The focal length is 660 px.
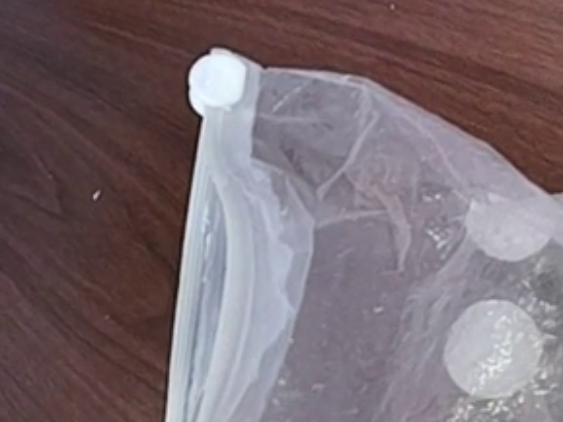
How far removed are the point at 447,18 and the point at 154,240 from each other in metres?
0.155

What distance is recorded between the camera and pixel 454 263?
218mm

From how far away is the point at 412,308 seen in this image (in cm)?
21.8

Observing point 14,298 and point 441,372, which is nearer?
point 441,372

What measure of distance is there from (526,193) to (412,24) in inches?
3.67

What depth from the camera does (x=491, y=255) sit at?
213mm

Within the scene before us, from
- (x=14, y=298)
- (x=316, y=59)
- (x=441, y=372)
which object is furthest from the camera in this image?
(x=14, y=298)

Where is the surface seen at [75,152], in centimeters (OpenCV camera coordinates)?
(-10.6, -3.0, 32.8)

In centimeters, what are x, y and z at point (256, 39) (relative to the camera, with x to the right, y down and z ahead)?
(-1.1, -8.0, 30.5)

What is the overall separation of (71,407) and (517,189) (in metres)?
0.196

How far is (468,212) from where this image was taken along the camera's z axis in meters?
0.221

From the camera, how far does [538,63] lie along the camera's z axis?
0.235 meters

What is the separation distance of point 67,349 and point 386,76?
17.9cm

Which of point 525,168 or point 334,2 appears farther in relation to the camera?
point 334,2

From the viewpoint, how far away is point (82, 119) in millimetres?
336

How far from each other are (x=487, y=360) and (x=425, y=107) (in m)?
0.099

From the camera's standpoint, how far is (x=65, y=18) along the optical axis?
0.387m

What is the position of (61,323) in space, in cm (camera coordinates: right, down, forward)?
(-9.8, 5.2, 28.3)

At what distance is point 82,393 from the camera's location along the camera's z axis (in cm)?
26.3

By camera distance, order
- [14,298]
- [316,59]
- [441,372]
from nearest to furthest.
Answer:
[441,372] → [316,59] → [14,298]

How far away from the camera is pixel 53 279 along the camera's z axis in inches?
11.70

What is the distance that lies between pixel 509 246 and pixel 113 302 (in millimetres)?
163
